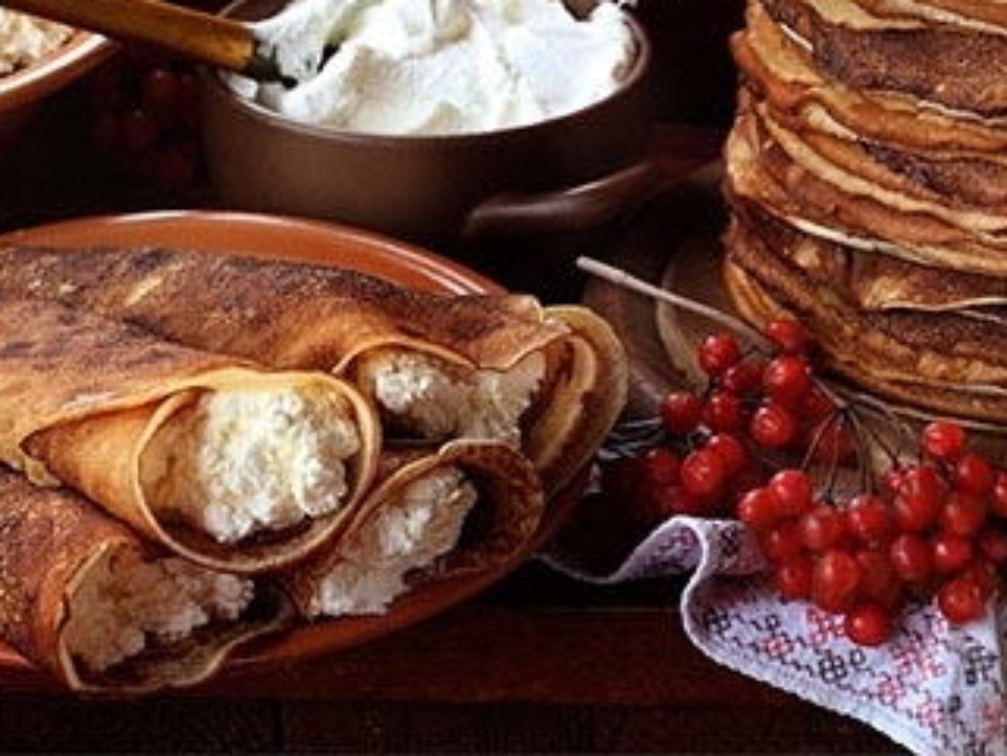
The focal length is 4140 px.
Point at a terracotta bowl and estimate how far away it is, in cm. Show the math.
Pixel: (437, 164)
Edges: (202, 139), (647, 152)
Span in pixels = √((647 - 202)² + (152 - 139)²) = 445 px
Physical span ≈ 13.1 cm
Depth = focal length · physical span / span in pixels = 4140 · 13.1 / 445 = 121.9 cm
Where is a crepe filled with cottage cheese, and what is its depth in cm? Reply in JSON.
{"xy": [114, 418], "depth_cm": 103.1}
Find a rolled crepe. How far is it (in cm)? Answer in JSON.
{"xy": [362, 337], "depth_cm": 105.8}
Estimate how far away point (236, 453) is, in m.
1.029
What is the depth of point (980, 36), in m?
1.103
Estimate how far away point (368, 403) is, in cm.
103.9
